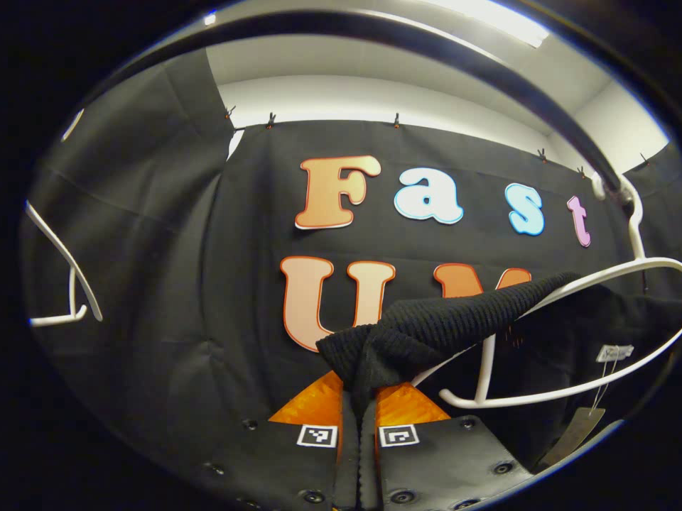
Give me the depth of the point at (x=231, y=409). Measure in millimeters. 533 mm.
What is the distance between the camera and the point at (x=393, y=223)? Measure in millimeters. 682 mm.
Estimate how far from the lens the point at (x=471, y=143) is. Measure in millimeters. 705 mm.
